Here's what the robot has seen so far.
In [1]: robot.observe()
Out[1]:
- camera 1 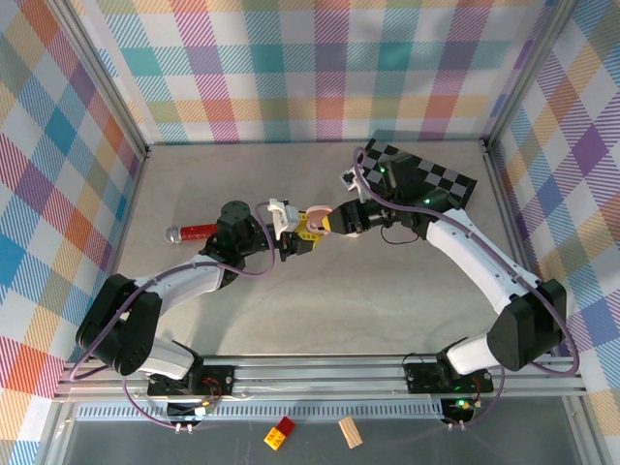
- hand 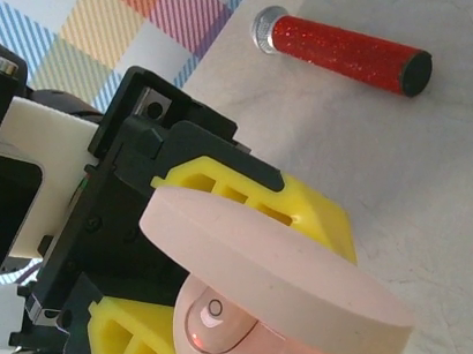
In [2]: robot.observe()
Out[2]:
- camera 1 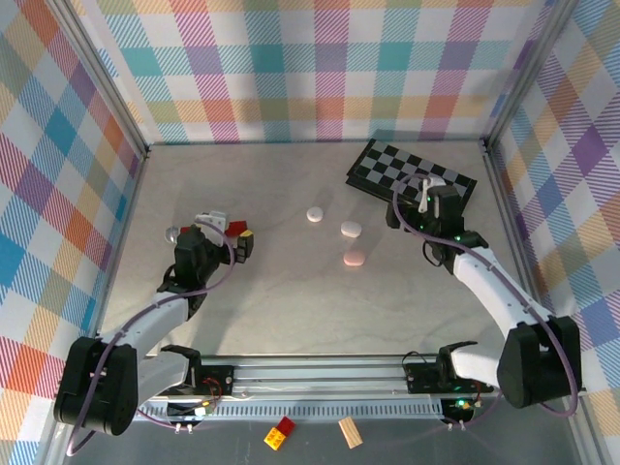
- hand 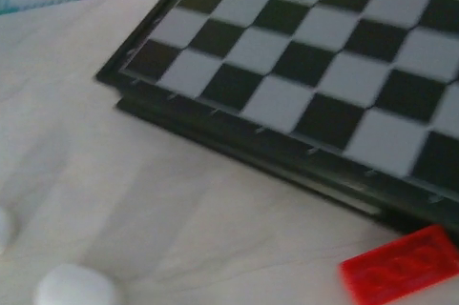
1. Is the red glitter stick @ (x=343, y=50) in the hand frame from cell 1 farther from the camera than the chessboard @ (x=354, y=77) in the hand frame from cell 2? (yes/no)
Yes.
